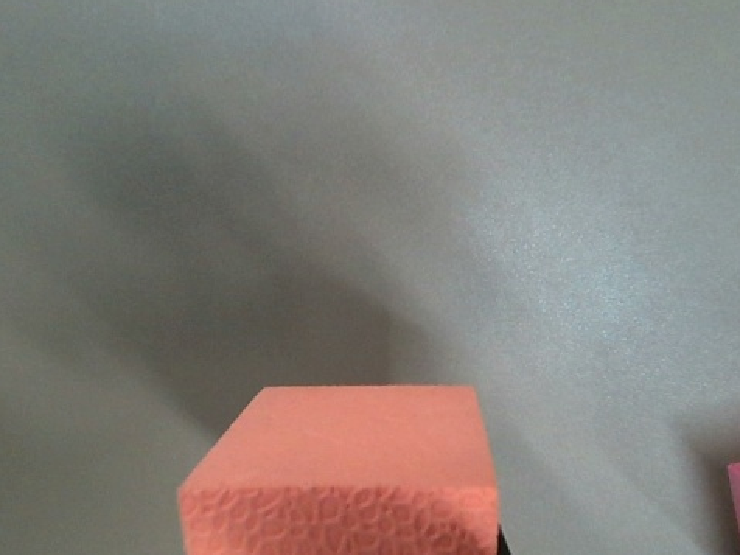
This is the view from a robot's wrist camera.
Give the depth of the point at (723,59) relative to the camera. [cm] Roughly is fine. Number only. 20
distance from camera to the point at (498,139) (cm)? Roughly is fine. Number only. 21
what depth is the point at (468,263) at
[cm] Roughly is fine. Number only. 21
